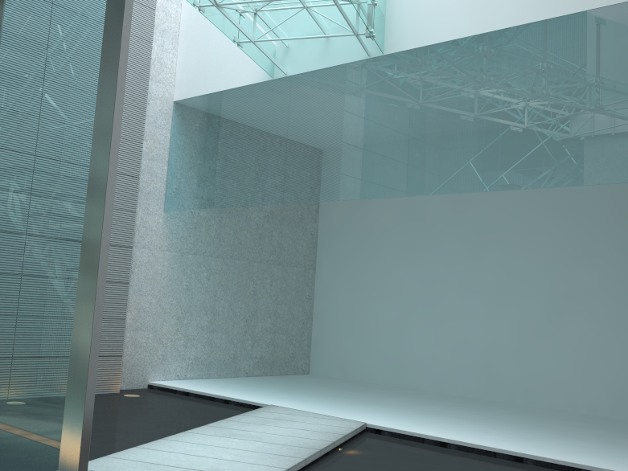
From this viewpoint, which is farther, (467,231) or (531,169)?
(467,231)

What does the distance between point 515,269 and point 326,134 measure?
2.51 m

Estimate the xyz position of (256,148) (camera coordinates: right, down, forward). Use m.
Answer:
(-0.48, -0.74, 5.99)

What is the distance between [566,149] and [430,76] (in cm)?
114

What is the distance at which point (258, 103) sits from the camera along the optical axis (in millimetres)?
6041

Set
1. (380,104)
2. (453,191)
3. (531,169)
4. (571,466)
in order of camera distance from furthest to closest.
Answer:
(380,104) → (453,191) → (531,169) → (571,466)

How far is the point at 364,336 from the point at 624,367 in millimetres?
2693

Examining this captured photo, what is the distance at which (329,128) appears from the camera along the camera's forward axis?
5502 millimetres

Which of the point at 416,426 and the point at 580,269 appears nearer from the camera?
the point at 416,426

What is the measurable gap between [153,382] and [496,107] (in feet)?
12.7

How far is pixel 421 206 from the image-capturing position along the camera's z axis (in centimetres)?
758

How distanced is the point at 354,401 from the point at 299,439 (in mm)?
1963

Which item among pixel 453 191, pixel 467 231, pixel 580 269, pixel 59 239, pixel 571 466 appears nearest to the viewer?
pixel 59 239

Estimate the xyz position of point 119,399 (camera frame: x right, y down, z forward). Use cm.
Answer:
(-155, 131, 569)

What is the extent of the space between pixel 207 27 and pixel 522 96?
3.30 m

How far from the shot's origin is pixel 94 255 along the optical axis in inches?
75.4

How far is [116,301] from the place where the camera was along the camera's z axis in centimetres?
605

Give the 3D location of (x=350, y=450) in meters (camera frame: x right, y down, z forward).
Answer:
(0.21, 1.27, 4.28)

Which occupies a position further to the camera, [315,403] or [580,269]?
[580,269]

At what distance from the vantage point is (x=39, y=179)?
85.3 inches

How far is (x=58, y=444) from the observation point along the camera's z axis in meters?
1.93

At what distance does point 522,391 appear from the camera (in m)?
6.66

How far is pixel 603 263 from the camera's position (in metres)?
6.33
